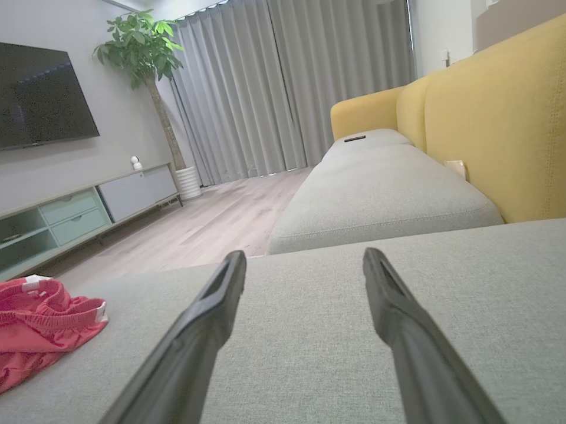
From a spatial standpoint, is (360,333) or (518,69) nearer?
(360,333)

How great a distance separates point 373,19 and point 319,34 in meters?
0.614

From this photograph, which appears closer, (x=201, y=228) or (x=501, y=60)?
(x=501, y=60)

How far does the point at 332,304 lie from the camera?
32.4 centimetres

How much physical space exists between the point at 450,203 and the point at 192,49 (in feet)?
13.657

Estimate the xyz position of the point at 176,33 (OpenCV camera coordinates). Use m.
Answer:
(-1.347, -2.262, 3.906)

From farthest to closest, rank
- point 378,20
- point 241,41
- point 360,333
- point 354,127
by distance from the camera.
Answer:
point 241,41
point 378,20
point 354,127
point 360,333

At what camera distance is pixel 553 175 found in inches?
19.55

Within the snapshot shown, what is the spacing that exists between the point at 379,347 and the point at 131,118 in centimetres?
374.6

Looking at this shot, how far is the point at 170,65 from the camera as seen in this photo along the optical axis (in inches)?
132.22

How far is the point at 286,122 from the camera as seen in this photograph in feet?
12.819

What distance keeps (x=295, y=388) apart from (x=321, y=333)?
2.52 inches

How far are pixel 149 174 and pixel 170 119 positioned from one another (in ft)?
4.009

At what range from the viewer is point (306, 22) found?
349.9 centimetres

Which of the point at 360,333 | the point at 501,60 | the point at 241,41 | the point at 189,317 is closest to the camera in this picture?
the point at 189,317

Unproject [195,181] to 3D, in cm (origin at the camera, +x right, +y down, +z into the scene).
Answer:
(-108.4, -37.9, 372.6)

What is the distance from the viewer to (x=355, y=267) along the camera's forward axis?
398mm

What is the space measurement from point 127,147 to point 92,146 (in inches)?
16.90

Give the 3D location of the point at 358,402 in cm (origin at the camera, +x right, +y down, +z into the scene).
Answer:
(5.8, 14.7, 20.8)

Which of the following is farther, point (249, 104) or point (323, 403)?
point (249, 104)

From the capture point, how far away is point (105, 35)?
3.158 m

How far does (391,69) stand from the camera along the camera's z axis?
3.431 m

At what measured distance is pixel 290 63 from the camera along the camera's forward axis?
3675mm
